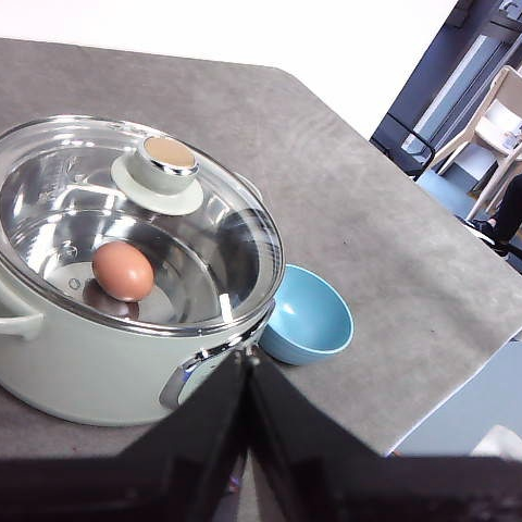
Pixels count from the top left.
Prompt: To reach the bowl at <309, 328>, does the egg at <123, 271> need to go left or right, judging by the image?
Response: right

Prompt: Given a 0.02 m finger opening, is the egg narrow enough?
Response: no

